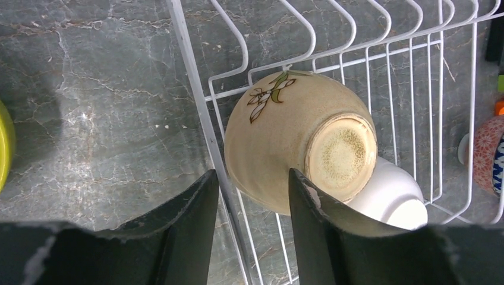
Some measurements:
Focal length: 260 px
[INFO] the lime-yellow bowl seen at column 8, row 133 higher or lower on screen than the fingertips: higher
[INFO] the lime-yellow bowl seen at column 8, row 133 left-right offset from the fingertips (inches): left by 5.0
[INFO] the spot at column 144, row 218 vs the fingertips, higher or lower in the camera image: lower
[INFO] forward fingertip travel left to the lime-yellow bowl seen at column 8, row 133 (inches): 0.3
